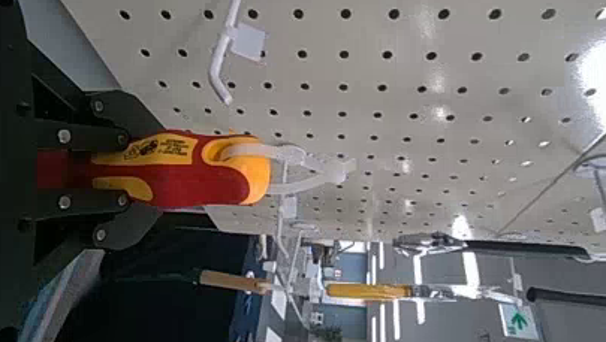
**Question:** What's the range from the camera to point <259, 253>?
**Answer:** 185.3 centimeters

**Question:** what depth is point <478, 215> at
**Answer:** 38.9 centimeters

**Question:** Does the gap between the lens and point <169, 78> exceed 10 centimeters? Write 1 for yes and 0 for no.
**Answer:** 1

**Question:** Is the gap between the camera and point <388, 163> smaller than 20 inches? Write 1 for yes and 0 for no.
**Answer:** 1

